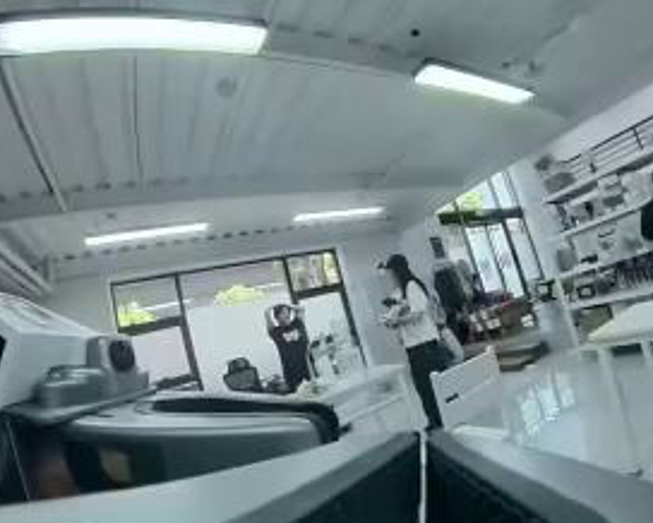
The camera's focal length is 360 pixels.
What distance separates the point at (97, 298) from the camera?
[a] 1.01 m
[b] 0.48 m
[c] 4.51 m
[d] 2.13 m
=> c
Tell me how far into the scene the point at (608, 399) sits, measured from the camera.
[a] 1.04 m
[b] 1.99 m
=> b
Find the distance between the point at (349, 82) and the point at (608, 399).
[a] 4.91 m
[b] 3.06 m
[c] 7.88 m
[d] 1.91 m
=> b
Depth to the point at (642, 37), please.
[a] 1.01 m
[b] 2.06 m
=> b
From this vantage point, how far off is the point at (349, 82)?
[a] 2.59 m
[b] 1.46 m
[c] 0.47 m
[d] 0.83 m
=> a
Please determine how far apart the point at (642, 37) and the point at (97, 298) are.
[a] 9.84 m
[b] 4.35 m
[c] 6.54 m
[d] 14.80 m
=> c
